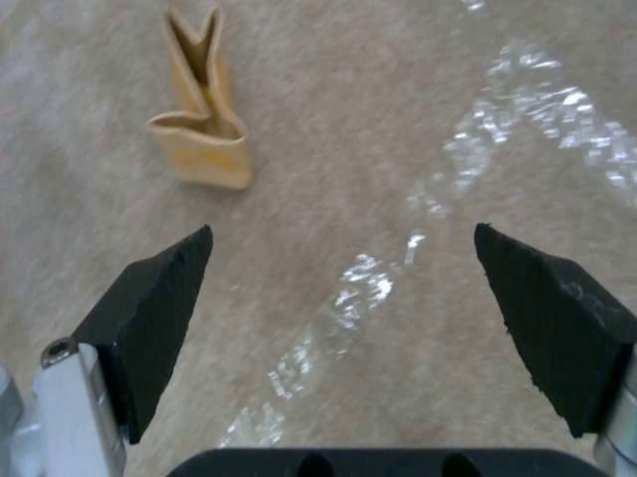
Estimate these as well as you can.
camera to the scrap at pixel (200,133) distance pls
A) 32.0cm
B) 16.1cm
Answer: A
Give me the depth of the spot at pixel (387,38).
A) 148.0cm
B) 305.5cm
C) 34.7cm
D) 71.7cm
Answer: C
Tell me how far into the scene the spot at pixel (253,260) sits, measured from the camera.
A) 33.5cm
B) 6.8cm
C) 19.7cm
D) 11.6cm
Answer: A
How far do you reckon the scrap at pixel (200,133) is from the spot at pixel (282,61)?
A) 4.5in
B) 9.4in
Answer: A
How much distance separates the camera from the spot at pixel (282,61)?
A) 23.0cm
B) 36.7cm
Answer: B
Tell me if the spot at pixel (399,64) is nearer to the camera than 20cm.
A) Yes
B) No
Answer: B
